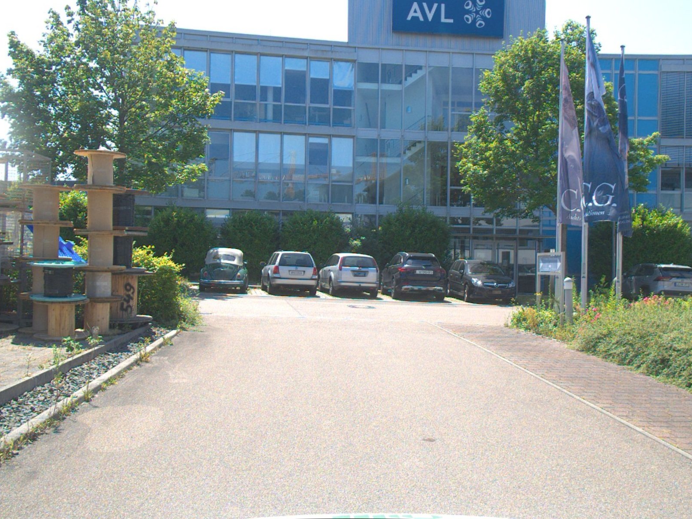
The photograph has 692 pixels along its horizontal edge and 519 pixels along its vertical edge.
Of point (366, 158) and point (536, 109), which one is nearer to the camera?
point (536, 109)

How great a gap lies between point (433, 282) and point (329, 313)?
24.5 ft

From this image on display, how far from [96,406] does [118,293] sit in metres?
5.38

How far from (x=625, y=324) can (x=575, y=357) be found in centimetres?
99

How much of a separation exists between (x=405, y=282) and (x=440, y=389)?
16439 millimetres

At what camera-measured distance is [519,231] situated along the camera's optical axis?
1539 inches

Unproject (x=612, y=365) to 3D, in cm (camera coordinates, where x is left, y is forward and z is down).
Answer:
(-389, 1017, 147)

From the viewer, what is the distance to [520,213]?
30.1 meters

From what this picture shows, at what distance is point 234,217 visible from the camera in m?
30.8

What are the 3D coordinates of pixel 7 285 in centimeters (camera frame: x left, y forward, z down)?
(526, 1088, 39)

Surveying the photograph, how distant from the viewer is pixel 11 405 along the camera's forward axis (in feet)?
21.0

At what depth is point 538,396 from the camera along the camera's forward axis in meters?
7.77

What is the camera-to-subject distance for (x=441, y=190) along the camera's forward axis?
40026mm

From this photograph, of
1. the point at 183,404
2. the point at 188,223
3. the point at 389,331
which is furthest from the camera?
the point at 188,223

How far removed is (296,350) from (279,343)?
87 cm

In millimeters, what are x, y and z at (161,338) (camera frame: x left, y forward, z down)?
(3036, 11491, 1237)

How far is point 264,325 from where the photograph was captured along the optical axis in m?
14.5

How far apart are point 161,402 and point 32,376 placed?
1.40 meters

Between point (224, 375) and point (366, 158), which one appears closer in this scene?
point (224, 375)

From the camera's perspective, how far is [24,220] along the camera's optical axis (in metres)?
11.7

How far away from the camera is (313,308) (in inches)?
771

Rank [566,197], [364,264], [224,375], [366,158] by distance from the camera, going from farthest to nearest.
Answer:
[366,158]
[364,264]
[566,197]
[224,375]

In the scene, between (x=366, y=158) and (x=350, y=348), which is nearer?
(x=350, y=348)
